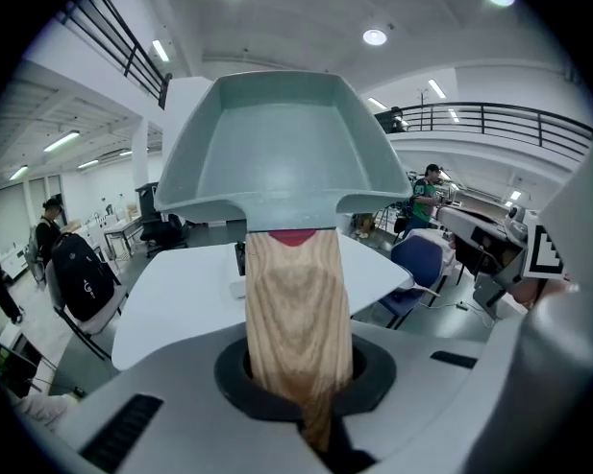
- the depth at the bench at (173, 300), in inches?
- It's 14.8 inches away.
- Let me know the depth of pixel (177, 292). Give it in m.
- Around 0.413 meters.
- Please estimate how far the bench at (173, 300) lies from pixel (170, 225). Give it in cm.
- Approximately 169.5 centimeters.
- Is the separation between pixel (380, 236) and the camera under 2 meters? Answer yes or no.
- No.
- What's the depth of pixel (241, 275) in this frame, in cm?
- It's about 42.9 centimeters away.
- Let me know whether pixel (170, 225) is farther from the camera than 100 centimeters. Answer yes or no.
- Yes.
